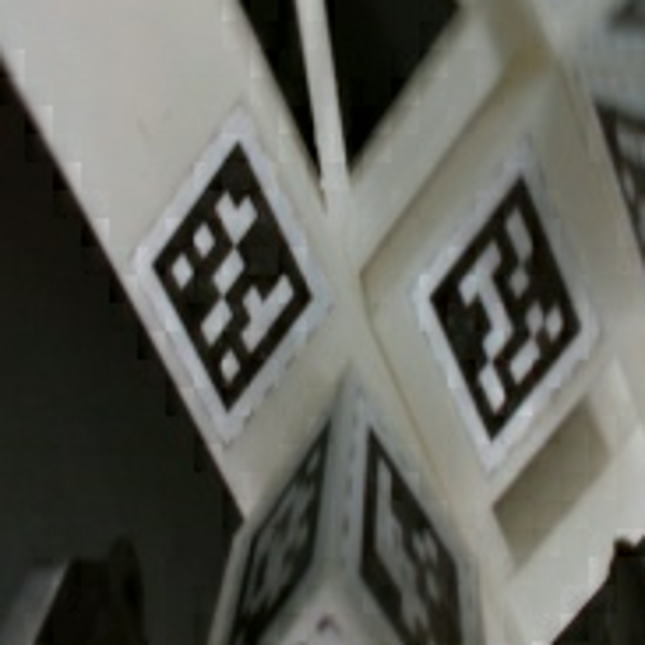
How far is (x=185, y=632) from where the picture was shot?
0.216m

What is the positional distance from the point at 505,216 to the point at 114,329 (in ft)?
0.473

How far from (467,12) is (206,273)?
0.056 meters

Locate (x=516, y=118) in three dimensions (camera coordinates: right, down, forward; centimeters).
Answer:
(3.5, -2.1, 9.8)

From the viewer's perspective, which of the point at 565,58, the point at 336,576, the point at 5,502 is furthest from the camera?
the point at 5,502

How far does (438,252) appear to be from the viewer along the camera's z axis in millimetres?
102

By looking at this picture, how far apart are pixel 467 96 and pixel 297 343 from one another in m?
0.042

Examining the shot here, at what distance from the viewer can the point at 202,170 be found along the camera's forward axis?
10.1 centimetres

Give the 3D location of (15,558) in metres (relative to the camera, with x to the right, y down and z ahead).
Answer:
(-0.112, 0.049, 0.210)

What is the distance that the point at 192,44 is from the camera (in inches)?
3.86

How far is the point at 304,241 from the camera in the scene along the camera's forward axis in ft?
0.337

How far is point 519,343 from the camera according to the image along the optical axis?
104 millimetres

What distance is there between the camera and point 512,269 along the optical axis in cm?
10.2

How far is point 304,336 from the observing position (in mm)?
105

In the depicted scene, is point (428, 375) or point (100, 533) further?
point (100, 533)

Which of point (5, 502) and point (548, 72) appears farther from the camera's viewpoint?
point (5, 502)

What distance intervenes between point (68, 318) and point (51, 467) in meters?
0.032

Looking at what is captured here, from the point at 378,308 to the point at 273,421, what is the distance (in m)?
0.024

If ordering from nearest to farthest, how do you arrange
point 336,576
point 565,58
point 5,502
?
point 336,576 < point 565,58 < point 5,502

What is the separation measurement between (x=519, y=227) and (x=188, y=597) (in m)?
0.158

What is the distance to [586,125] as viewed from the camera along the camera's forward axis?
96 mm

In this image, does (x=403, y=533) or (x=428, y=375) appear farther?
(x=428, y=375)

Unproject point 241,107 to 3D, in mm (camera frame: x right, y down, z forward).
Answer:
(-14, -22, 100)
